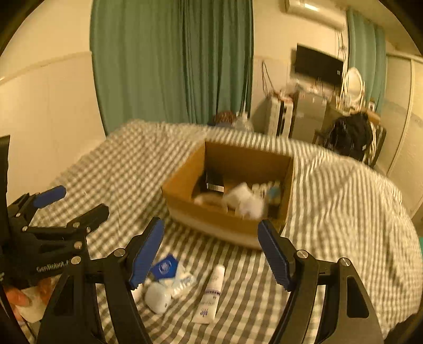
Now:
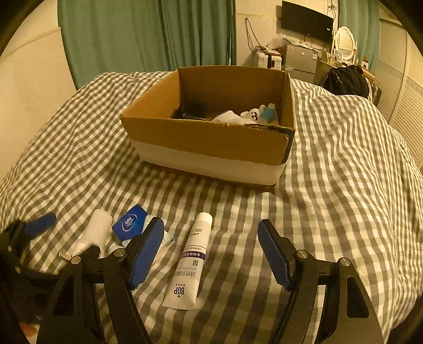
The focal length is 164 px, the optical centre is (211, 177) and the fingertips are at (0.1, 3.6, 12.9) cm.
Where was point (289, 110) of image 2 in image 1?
[287, 195]
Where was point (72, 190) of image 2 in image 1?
[113, 233]
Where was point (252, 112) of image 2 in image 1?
[261, 190]
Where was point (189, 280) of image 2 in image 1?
[210, 307]
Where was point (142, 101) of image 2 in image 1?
[175, 177]
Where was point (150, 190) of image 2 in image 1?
[178, 243]
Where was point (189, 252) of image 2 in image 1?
[210, 291]
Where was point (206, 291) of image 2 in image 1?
[220, 313]
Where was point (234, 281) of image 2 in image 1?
[238, 308]
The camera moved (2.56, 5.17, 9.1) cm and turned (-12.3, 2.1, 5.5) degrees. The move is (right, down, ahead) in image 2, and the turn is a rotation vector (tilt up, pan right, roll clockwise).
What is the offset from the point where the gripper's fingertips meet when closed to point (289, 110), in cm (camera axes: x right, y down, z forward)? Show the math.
Match in image 1: (287, 195)
Lens distortion: too large to triangulate
Depth ~ 16.6 cm
Right of the camera ~ 9.3 cm
Down from the camera ~ -8.0 cm
Offset = (right, down, depth) - fingertips = (9.3, -8.0, 16.6) - (0.1, 3.6, 12.9) = (9.2, -11.6, 3.7) cm
Between the fingers? no
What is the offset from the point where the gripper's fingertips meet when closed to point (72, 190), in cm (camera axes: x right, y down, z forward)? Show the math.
Match in image 1: (113, 233)
Lens distortion: too large to triangulate
Depth ~ 18.5 cm
Right of the camera ~ -21.5 cm
Down from the camera ~ 1.9 cm
Offset = (right, down, depth) - fingertips = (-21.5, 1.9, 18.5) - (0.1, 3.6, 12.9) = (-21.6, -1.7, 5.6) cm
Between the fingers? no
